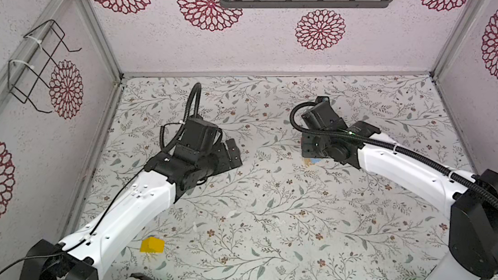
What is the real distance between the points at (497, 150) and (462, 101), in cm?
20.6
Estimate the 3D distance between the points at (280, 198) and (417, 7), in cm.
74.1
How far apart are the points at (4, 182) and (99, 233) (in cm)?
44.6
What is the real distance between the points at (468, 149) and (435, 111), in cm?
15.7
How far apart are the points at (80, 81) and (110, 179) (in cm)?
32.3
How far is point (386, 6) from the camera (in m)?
0.959
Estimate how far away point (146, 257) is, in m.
0.835
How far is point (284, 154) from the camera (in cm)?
103.2
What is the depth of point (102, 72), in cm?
120.2
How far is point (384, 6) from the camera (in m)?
0.960
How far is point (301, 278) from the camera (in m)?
0.807
